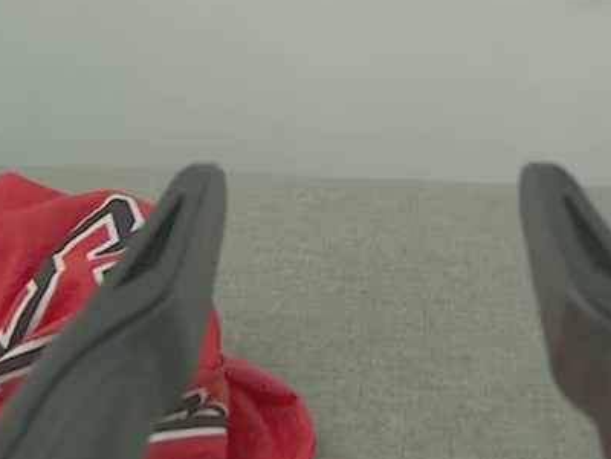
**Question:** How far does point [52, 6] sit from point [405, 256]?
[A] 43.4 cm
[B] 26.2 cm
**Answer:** [A]

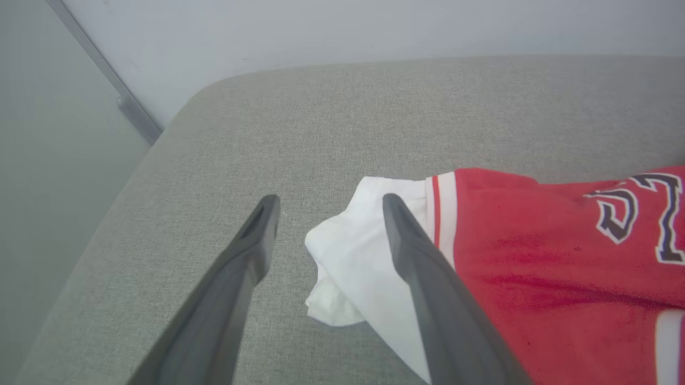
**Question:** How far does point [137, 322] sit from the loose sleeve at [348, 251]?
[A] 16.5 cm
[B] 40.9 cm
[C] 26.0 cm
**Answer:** [A]

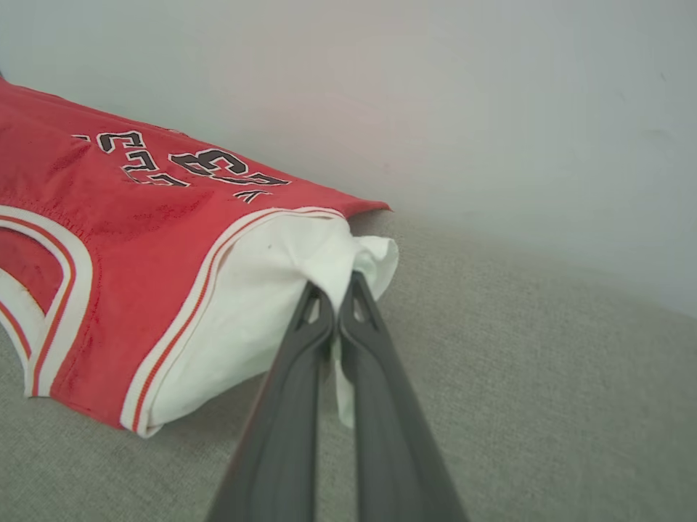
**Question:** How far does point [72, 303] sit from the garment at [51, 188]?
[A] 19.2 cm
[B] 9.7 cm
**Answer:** [B]

